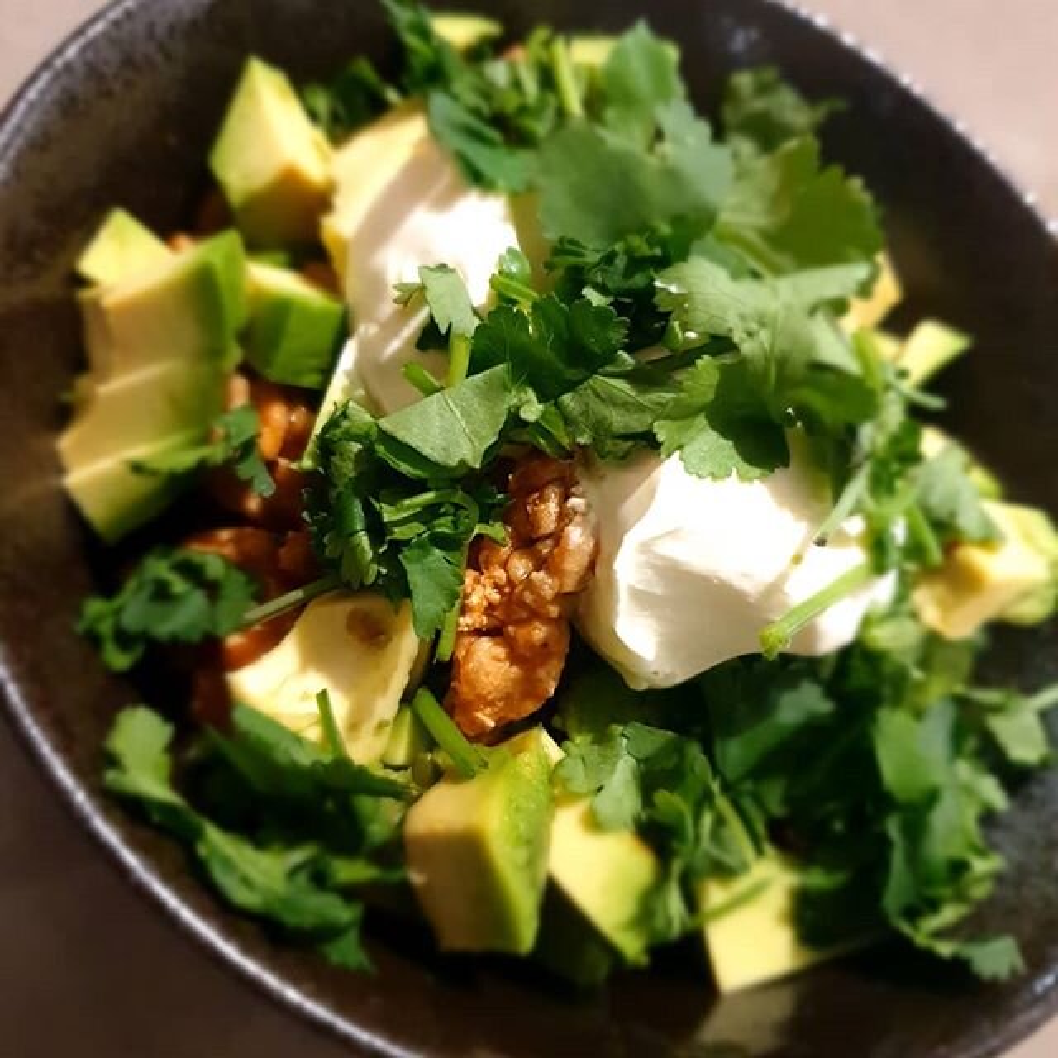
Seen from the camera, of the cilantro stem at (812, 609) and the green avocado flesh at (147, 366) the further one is the green avocado flesh.
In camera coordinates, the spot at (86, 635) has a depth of 29 centimeters.
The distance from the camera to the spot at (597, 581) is 21 centimeters.
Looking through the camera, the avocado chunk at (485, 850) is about 26 centimeters away.
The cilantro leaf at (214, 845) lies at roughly 28 centimeters from the camera.
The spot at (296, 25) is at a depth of 31 centimeters.
